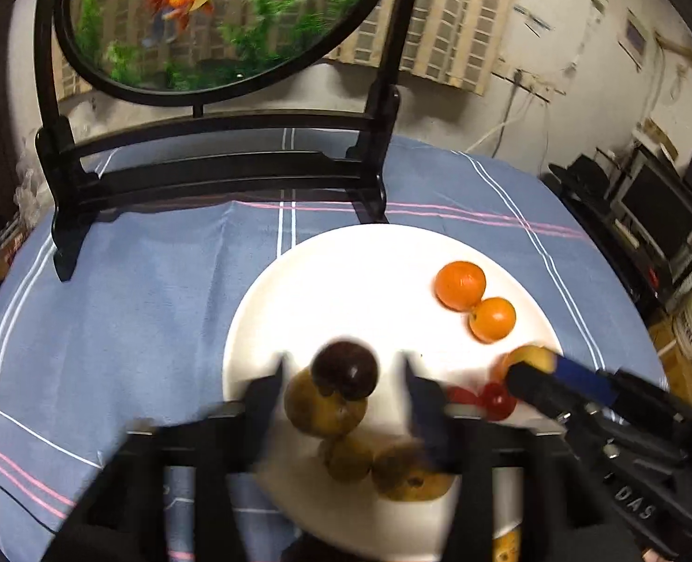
Q1. is the blue tablecloth at (132, 313) behind pixel (235, 412) depth-wise
True or false?
A1. True

Q2. is the white plate at (343, 285) behind pixel (342, 171) depth-wise
True or false?
A2. False

Q3. is pixel (321, 216) behind pixel (386, 254) depth-wise
True or false?
A3. True

Q4. is pixel (361, 143) behind pixel (202, 255) depth-wise
True or false?
A4. True

Q5. what depth is the black stand at (211, 173) at
A5. 0.246m

